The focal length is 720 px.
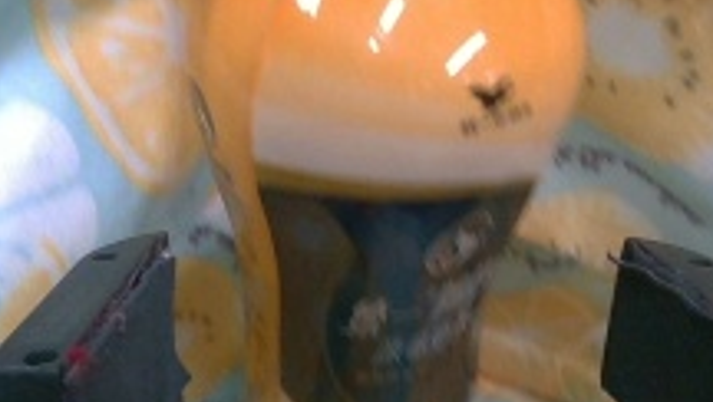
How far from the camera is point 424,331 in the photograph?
128mm

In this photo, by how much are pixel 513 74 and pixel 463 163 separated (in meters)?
0.01

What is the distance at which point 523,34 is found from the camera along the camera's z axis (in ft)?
0.33

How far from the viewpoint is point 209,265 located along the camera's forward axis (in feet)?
0.60

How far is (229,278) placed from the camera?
18.7 centimetres

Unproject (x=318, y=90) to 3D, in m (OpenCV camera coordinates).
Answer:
(-0.005, -0.014, 0.094)

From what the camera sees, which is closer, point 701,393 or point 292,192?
point 701,393

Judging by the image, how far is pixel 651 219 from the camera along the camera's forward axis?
153 mm

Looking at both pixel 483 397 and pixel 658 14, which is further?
pixel 483 397

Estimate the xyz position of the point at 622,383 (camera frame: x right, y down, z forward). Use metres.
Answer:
(0.036, 0.025, 0.097)

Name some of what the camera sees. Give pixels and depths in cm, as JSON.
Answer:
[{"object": "orange bottle", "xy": [387, 182], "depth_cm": 10.0}]

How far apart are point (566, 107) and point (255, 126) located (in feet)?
0.15

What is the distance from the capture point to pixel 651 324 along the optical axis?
0.297 ft

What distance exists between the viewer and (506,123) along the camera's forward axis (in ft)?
0.33

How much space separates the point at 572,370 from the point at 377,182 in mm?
119

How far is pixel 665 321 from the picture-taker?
88mm

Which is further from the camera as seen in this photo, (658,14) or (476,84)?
(658,14)

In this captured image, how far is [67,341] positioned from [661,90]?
0.367 feet
